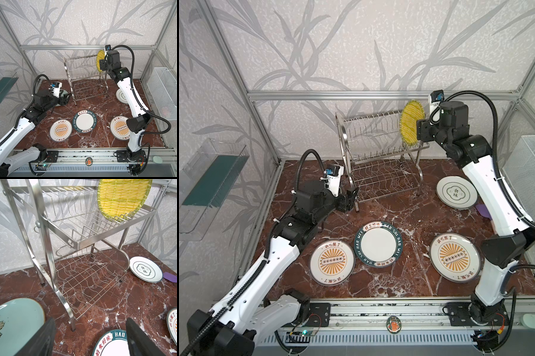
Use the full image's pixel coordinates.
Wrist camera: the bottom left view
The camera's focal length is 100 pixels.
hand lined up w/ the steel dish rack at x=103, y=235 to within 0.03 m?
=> No.
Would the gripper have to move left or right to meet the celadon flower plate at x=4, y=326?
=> Left.
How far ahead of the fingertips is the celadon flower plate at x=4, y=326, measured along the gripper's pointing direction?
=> 0.150 m.
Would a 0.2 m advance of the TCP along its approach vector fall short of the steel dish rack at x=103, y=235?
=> No.
